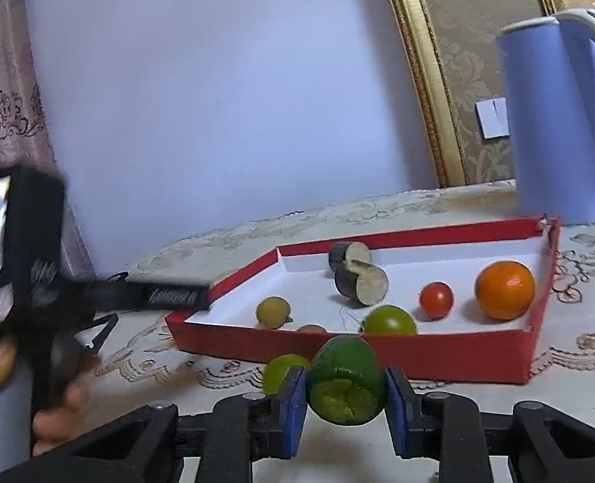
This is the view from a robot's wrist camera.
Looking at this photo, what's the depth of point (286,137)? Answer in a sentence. I'd say 1148 mm.
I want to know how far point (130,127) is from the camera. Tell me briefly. Maybe 1270 mm.
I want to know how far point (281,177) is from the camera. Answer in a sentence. The depth is 1183 mm.
